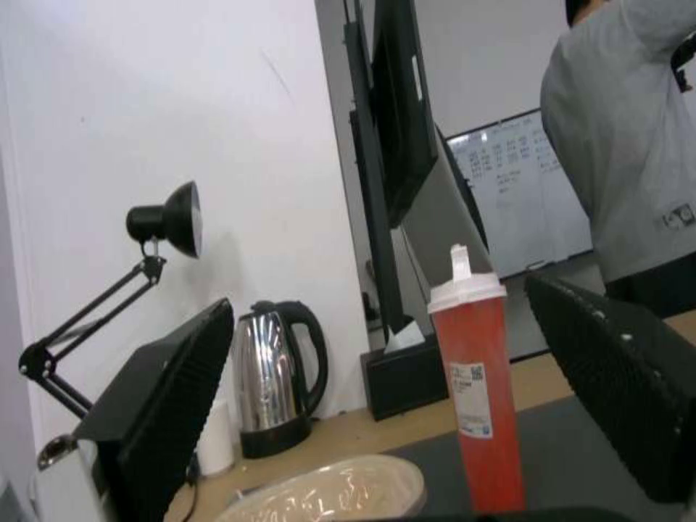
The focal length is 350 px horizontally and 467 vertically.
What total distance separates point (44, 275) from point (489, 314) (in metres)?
1.072

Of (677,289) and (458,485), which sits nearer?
(458,485)

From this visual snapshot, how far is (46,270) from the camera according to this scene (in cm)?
90.6

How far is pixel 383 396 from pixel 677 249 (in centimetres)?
95.0

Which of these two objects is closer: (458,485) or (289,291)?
(458,485)

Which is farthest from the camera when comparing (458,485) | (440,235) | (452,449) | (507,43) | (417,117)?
(507,43)

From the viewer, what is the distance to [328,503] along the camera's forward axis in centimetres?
38.7

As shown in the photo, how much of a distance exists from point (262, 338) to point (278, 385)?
0.080 meters

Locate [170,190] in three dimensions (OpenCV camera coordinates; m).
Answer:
(-0.458, -0.147, 0.910)

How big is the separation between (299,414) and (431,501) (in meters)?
0.386

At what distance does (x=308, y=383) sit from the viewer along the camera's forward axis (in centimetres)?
87.2

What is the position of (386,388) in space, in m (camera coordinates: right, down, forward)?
(0.082, 0.194, 0.752)

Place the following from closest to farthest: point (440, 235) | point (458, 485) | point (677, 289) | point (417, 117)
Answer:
point (458, 485) < point (417, 117) < point (677, 289) < point (440, 235)

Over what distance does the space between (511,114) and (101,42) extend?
9.682 feet

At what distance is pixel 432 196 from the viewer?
1892mm

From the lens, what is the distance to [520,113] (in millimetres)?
2990

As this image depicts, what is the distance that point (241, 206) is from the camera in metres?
0.902

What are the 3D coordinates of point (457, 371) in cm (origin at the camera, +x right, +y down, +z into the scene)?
(11.7, 8.4, 37.8)

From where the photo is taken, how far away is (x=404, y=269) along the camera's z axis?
3.189 metres

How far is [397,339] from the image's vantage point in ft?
2.692

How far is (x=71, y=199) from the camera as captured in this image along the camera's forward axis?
2.992 ft

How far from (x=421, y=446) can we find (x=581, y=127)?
1059 mm
